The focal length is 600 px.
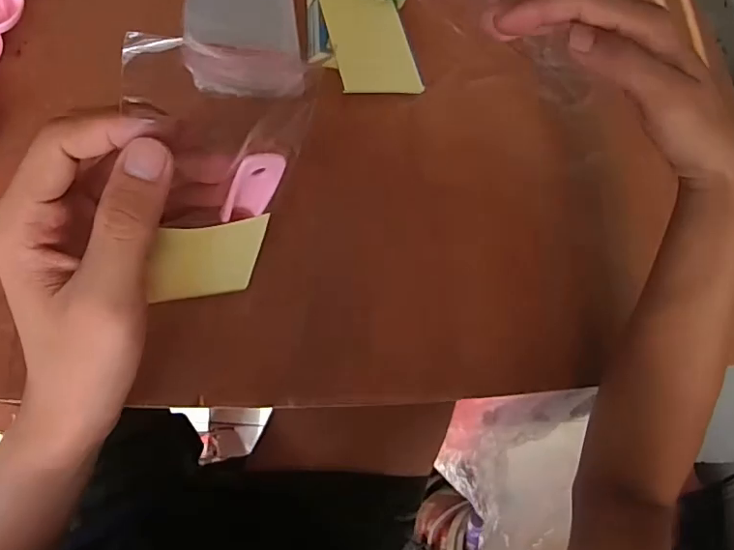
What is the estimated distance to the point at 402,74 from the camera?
0.393m

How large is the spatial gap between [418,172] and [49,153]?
0.264 meters

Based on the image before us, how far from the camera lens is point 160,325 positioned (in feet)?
0.996

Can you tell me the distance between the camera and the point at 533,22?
255 mm

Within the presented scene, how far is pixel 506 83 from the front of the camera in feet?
1.497

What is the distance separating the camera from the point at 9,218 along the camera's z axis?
0.571ft

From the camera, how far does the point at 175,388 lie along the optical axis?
302 mm

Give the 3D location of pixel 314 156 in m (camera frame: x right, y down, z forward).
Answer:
(-0.032, -0.073, 0.369)

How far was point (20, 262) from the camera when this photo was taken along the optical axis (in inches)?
6.95

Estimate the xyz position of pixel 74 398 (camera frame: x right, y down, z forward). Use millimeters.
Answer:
(-101, 45, 190)

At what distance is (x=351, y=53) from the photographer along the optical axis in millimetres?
381

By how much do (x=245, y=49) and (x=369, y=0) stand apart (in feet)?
0.341

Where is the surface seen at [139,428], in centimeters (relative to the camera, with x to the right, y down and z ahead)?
(-22.8, 16.1, 57.3)

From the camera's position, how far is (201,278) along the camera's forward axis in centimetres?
27.7
